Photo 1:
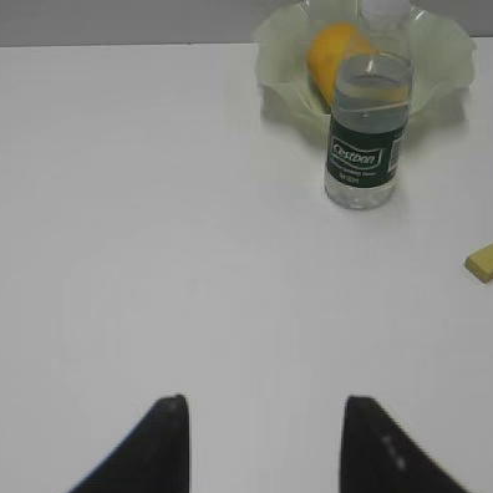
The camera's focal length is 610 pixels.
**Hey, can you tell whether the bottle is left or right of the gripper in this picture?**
Right

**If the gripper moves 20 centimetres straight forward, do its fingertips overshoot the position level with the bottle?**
No

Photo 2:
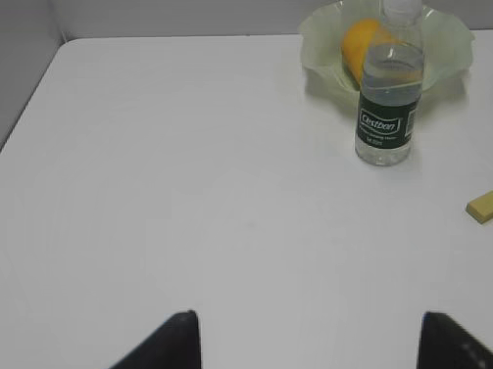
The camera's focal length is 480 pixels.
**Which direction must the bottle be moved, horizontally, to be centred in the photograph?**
Left

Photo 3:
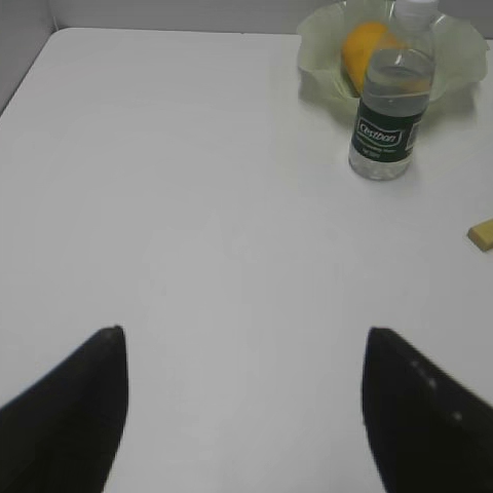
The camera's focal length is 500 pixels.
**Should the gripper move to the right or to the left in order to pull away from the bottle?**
Left

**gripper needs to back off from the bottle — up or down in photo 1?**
Down

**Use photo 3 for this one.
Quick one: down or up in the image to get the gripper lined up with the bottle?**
Up

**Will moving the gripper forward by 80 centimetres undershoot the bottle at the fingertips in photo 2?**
No

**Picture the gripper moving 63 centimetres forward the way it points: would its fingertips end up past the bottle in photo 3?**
Yes

